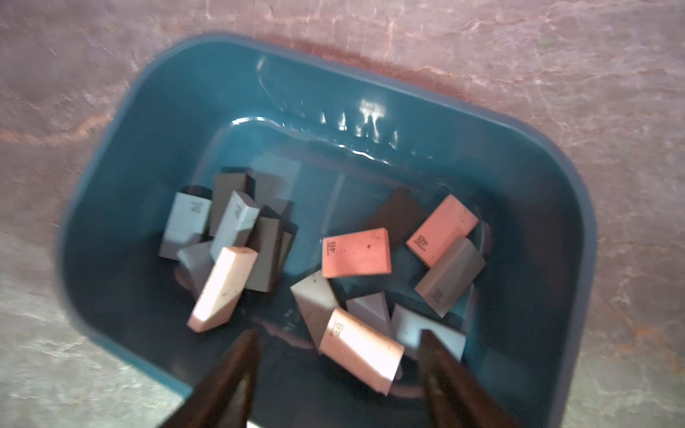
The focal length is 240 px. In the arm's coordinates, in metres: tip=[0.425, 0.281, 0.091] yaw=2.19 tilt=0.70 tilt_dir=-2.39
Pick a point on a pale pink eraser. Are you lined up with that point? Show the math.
Pale pink eraser: at (361, 350)
Going straight down, the gripper lands at: (348, 320)
Error right in the picture ≈ 0.007 m
Error up in the picture ≈ -0.014 m
Picture right, in the arm's axes = (cos(yaw), sin(yaw)) = (cos(2.19), sin(2.19)) = (-0.580, 0.814)
Picture up, in the arm's axes = (-sin(yaw), cos(yaw)) = (-0.814, -0.580)
Move = error right * picture right + error up * picture up = 0.007 * (-0.580, 0.814) + (-0.014) * (-0.814, -0.580) = (0.007, 0.014) m
Goal = tip + move = (0.425, 0.281) + (0.007, 0.014) = (0.432, 0.295) m
Distance to move = sqrt(0.007^2 + 0.014^2) = 0.016 m
Lined up (within 0.02 m)? 0.016 < 0.02, so yes
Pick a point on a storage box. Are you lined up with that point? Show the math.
Storage box: at (148, 122)
Going straight down, the gripper lands at: (348, 320)
Error right in the picture ≈ -0.120 m
Error up in the picture ≈ 0.109 m
Picture right, in the arm's axes = (cos(yaw), sin(yaw)) = (cos(2.19), sin(2.19)) = (-0.580, 0.814)
Picture up, in the arm's axes = (-sin(yaw), cos(yaw)) = (-0.814, -0.580)
Move = error right * picture right + error up * picture up = -0.120 * (-0.580, 0.814) + 0.109 * (-0.814, -0.580) = (-0.019, -0.161) m
Goal = tip + move = (0.425, 0.281) + (-0.019, -0.161) = (0.406, 0.120) m
Distance to move = sqrt((-0.019)^2 + (-0.161)^2) = 0.162 m
Lined up (within 0.02 m)? 0.162 >= 0.02, so no
